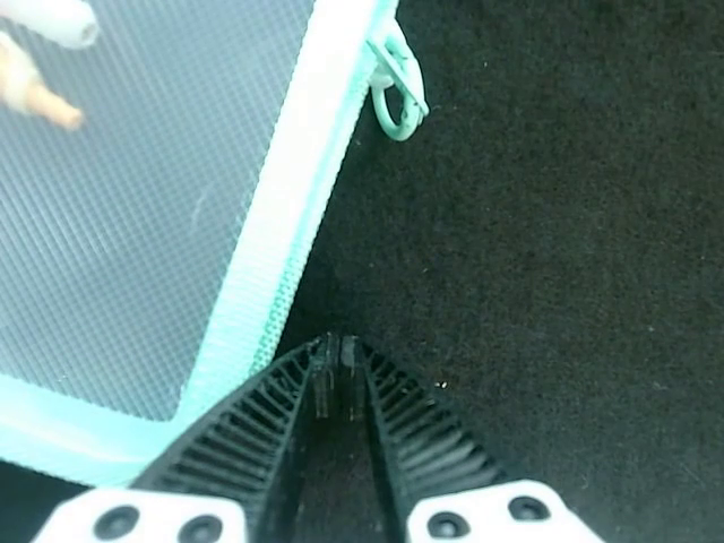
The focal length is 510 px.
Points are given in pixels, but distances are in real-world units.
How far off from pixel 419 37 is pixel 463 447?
11.1 centimetres

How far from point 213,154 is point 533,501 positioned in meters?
0.110

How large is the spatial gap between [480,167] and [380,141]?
0.096 feet

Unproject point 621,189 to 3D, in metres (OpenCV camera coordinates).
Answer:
(0.076, -0.021, 0.149)

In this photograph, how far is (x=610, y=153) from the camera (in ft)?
0.491

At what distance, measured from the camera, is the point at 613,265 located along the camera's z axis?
0.148 meters

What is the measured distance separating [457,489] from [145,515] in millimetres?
47

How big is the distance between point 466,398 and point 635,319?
0.054m

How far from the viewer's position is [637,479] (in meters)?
0.147

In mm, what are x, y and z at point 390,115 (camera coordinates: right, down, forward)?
(9, -42, 147)

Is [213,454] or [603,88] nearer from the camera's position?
[213,454]

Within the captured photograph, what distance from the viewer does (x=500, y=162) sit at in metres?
0.147

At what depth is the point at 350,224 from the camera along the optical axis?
0.145m

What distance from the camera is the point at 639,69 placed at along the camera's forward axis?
15.1 centimetres

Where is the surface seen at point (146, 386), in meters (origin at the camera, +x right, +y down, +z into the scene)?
(-0.058, 0.034, 0.140)

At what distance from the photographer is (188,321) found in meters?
0.140

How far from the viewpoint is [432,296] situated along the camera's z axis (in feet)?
0.466

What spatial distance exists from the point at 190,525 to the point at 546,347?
104mm

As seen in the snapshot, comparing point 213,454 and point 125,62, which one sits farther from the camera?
point 125,62

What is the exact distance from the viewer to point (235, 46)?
0.135 metres
